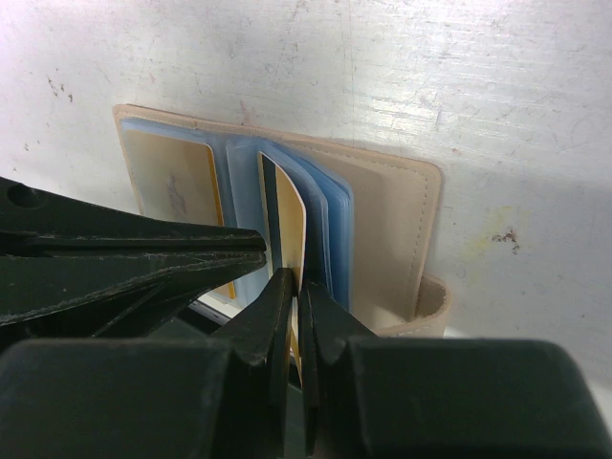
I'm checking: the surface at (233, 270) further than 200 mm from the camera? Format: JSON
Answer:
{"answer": false}
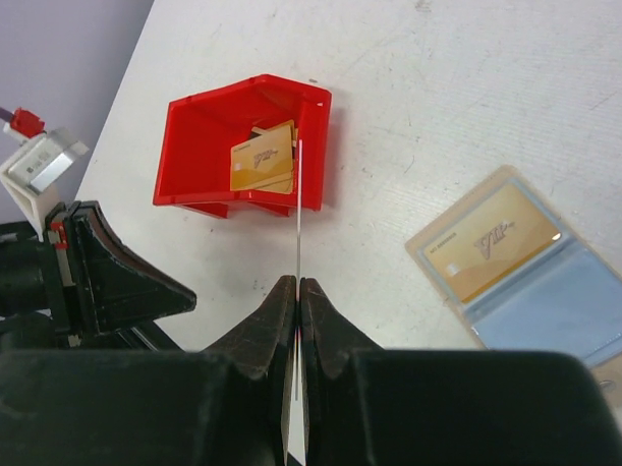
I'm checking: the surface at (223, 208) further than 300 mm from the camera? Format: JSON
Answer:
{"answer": true}
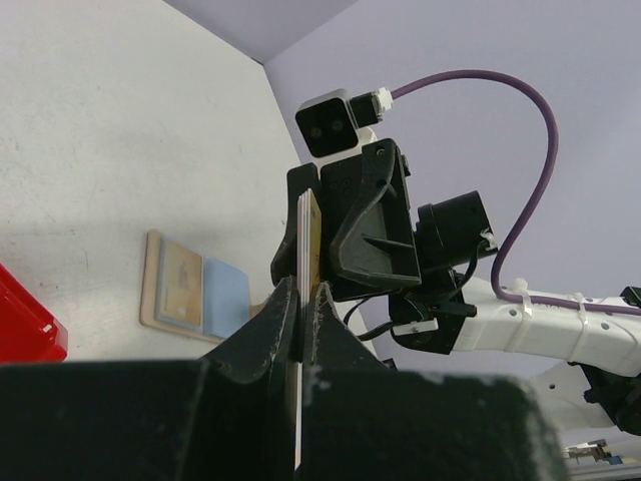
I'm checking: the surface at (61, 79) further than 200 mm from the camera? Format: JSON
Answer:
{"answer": true}
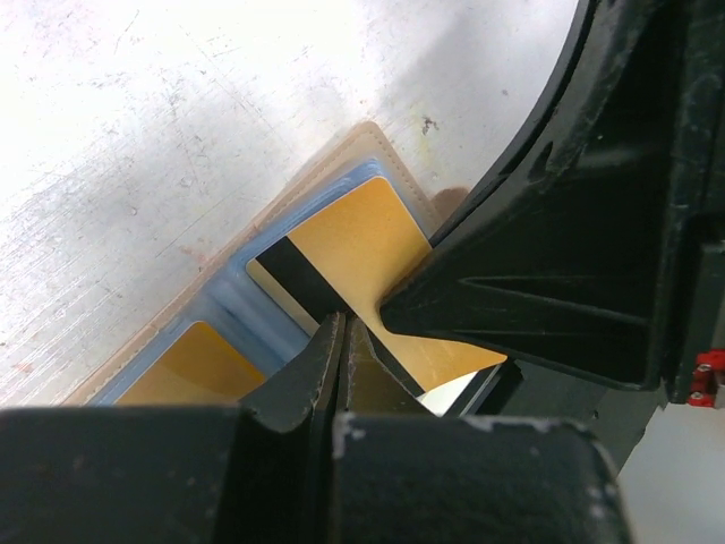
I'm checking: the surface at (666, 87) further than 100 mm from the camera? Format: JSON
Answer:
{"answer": false}
